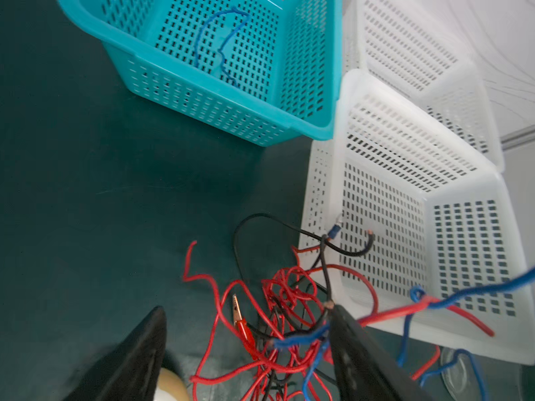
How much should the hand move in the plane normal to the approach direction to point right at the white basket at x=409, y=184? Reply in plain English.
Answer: In the gripper's own frame, pointing the fingers straight at the white basket at x=409, y=184 calls for a shift of 30.3 centimetres right and 8.3 centimetres down.
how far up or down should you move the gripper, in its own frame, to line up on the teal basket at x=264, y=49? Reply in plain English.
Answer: The TCP, moving up or down in gripper coordinates to center on the teal basket at x=264, y=49, needs to go 12.0 centimetres up.
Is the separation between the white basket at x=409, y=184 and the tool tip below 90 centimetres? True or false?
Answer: true
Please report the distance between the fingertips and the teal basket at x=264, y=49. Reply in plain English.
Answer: The teal basket at x=264, y=49 is located 39.6 centimetres from the end effector's fingertips.
